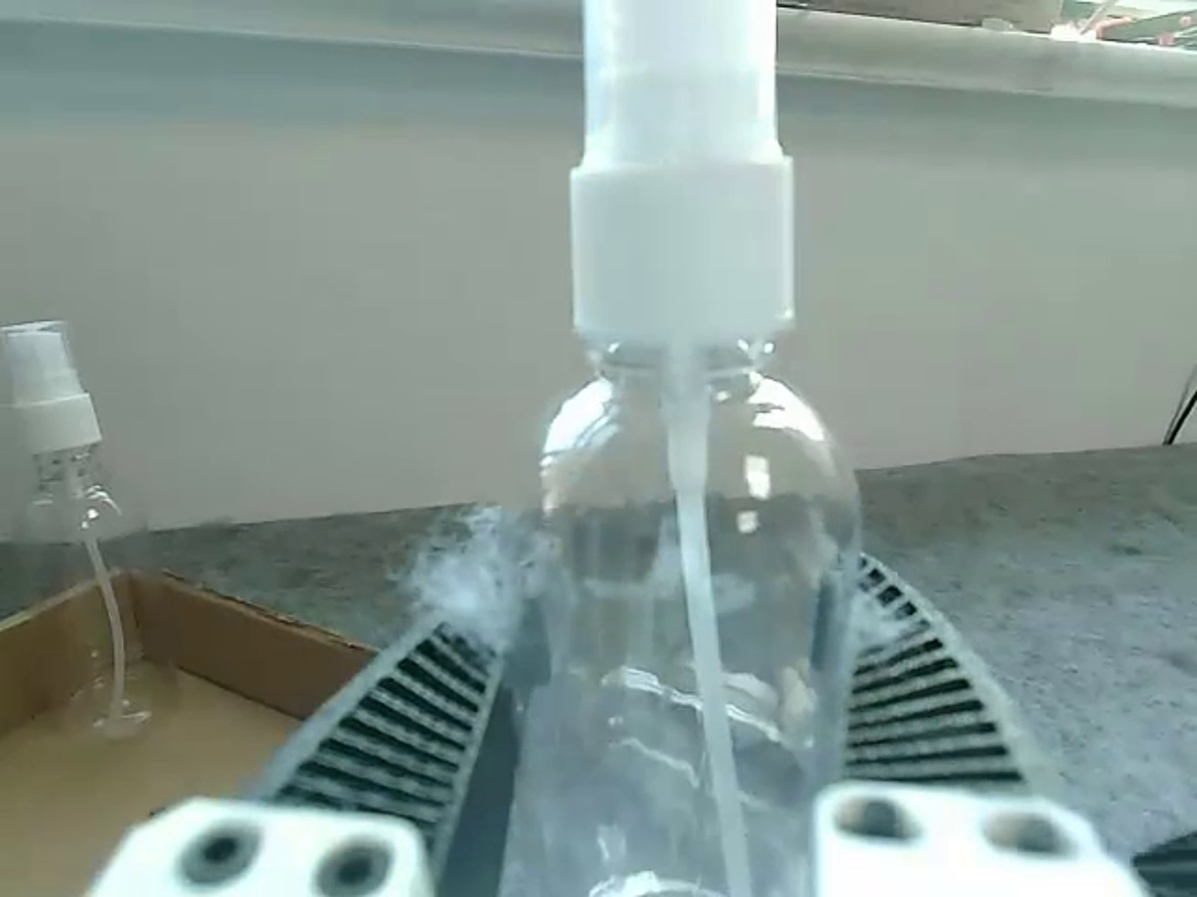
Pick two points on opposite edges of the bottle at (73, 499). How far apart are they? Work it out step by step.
Actual size ≈ 14.6 cm
Edge pixels: (45, 323), (112, 736)
Size in pixels = √((112 − 45)² + (736 − 323)²) = 418 px
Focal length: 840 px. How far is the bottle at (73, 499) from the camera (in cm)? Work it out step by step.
Distance from the camera = focal length × actual size / size in pixels = 840 × 14.6 / 418 = 29.3 cm
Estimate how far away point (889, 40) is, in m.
0.425
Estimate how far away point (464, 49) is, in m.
0.376
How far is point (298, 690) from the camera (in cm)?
30.5
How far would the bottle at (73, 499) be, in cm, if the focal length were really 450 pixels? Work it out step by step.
Distance from the camera = focal length × actual size / size in pixels = 450 × 14.6 / 418 = 15.7 cm
